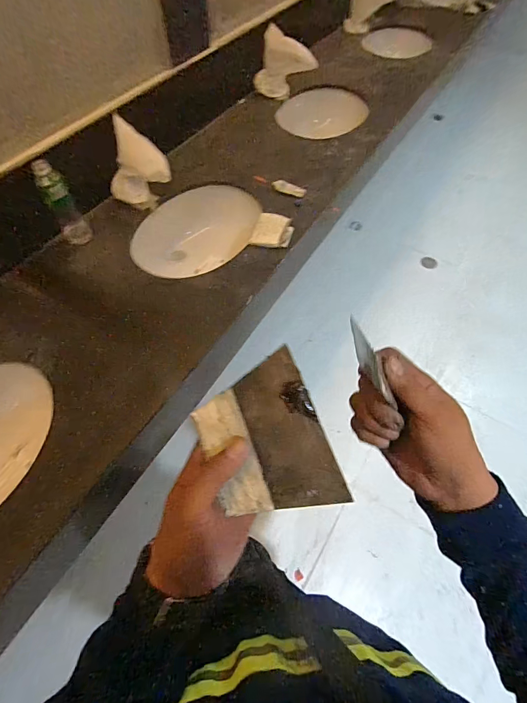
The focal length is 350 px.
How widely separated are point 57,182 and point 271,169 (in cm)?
67.3

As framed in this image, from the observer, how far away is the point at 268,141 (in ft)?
3.851

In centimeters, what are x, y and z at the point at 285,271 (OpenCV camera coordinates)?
(6.8, -24.4, 106.0)

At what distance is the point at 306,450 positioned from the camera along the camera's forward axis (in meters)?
0.239

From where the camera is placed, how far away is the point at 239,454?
0.827 ft

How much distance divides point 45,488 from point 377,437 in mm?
721

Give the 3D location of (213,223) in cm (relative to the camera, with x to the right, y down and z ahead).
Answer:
(-17.6, -45.5, 122.8)

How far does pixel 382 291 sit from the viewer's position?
2.059 meters

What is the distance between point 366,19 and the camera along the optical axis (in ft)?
5.551

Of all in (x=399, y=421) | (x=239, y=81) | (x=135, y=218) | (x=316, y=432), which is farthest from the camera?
(x=239, y=81)

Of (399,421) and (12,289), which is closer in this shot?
(399,421)

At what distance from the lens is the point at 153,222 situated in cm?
109.4

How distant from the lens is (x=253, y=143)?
1166 mm

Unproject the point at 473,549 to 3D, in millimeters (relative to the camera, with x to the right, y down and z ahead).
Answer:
(192, 182, 318)

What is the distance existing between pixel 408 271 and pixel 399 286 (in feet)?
0.450

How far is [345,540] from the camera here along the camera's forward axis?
1324 mm

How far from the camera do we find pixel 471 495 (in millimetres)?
278

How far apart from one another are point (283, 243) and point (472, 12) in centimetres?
202.0

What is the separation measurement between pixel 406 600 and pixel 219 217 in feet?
4.890

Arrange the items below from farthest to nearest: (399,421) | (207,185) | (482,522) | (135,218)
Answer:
(207,185)
(135,218)
(482,522)
(399,421)

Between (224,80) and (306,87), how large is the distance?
33.8 cm

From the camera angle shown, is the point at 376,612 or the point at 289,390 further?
the point at 376,612
